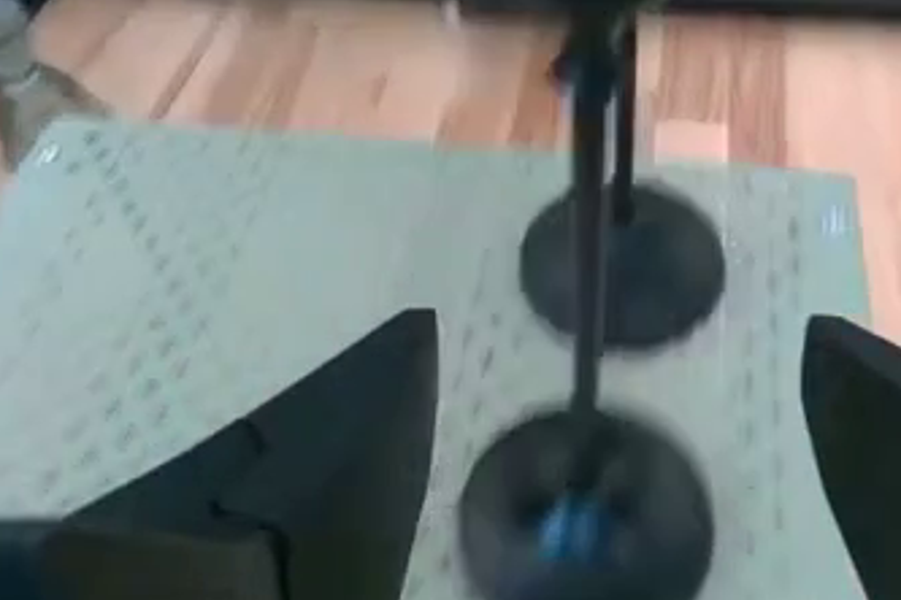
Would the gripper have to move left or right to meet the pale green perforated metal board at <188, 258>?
left
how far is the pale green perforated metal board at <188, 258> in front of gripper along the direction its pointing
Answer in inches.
7.2
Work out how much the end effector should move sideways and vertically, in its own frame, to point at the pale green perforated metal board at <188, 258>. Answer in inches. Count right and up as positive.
(-5.3, -2.8)
